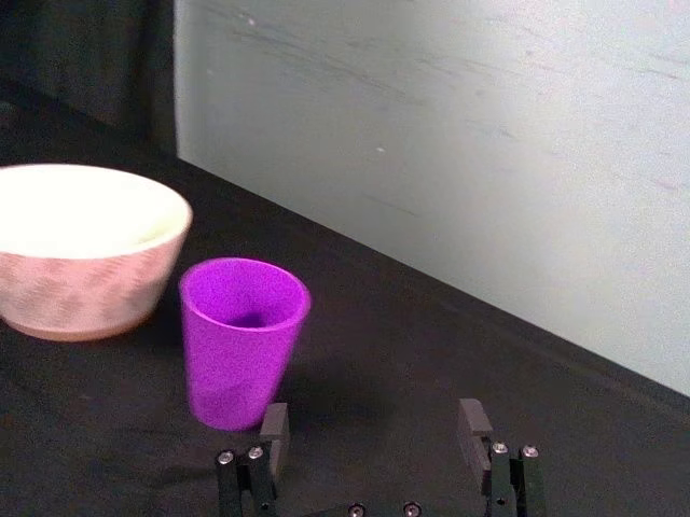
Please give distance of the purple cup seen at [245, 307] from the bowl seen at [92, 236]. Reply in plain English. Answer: The purple cup seen at [245, 307] and the bowl seen at [92, 236] sit about 0.158 meters from each other.
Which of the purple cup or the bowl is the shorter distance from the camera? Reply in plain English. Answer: Weighing the purple cup against the bowl for camera distance, the nearer is the purple cup.
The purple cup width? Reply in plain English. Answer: Edge to edge, the purple cup spans 0.056 meters.
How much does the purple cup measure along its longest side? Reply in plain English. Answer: The actual length of the purple cup is close to 0.095 meters.
